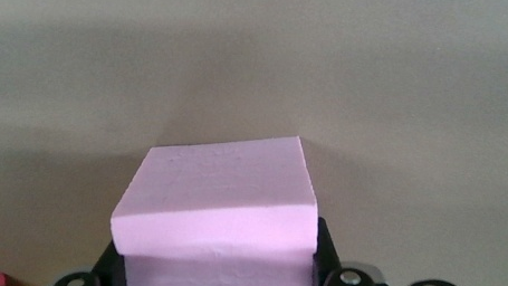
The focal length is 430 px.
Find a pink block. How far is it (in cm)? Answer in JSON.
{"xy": [213, 222], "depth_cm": 12.3}
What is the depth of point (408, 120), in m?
0.174
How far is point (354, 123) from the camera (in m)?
0.175
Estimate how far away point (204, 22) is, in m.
0.169
